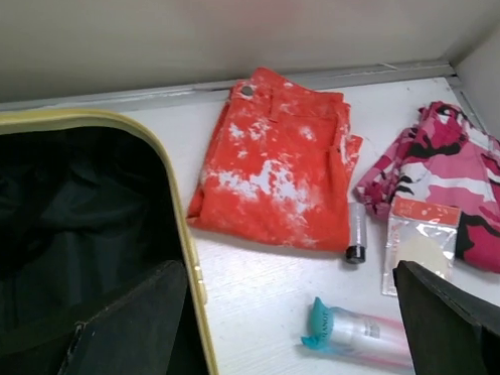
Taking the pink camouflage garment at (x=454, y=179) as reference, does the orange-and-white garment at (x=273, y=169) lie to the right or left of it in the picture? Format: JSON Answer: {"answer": "left"}
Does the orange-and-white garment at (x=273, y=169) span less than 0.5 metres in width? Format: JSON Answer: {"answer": true}
